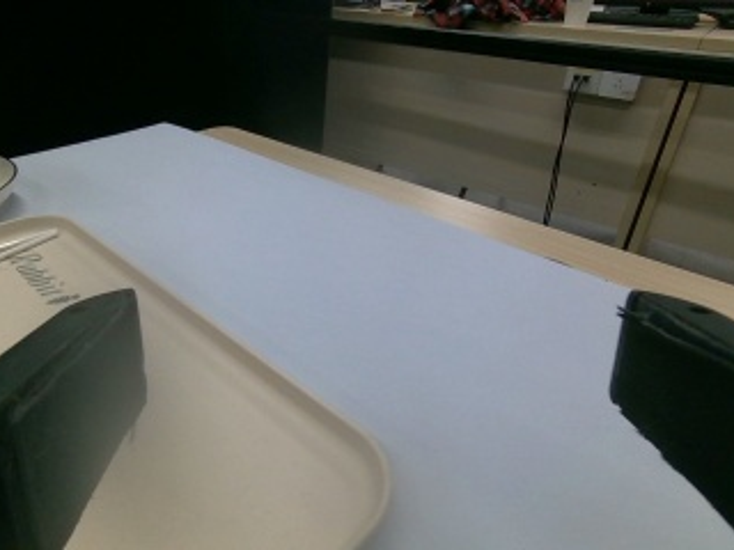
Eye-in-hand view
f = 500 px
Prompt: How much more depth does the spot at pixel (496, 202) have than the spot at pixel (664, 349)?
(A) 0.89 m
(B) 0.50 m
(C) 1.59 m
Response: C

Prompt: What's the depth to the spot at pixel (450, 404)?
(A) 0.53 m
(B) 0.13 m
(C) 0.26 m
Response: C

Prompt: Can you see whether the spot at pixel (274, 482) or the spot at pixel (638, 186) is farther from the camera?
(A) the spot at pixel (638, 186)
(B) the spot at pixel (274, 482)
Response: A

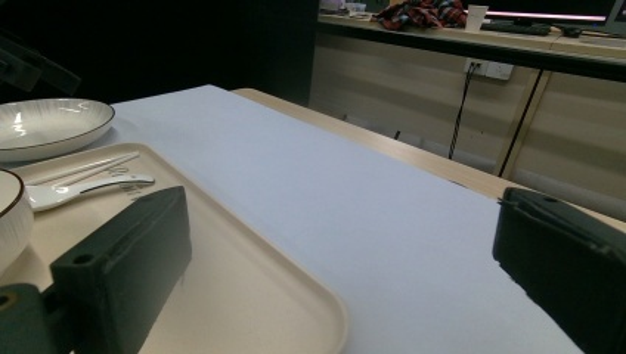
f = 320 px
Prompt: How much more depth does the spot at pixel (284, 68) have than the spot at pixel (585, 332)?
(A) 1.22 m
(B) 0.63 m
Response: A

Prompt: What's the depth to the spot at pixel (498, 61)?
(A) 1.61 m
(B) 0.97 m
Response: B

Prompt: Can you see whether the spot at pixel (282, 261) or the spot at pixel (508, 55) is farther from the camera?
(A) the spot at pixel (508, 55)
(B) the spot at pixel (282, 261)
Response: A

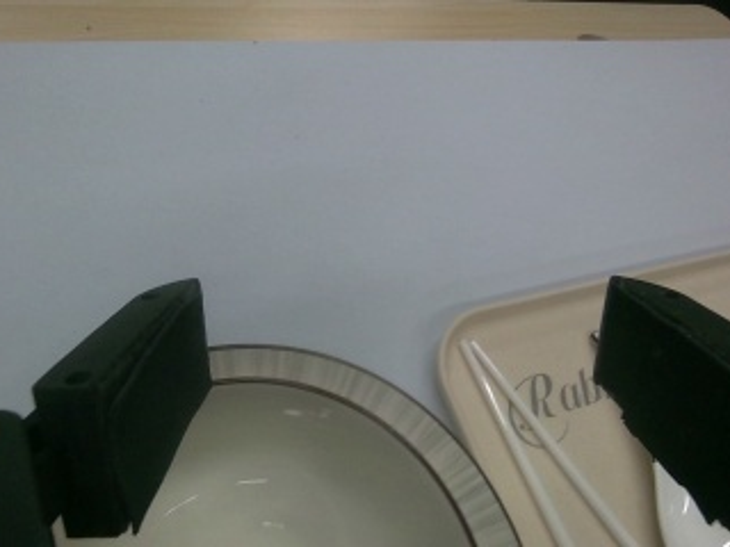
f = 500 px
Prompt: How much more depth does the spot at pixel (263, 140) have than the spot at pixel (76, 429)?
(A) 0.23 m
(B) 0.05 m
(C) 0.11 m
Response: A

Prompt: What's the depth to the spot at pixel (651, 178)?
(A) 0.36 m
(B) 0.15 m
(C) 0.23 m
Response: A

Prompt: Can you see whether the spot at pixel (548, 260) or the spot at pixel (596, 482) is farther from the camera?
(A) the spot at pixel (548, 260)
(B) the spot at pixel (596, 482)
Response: A

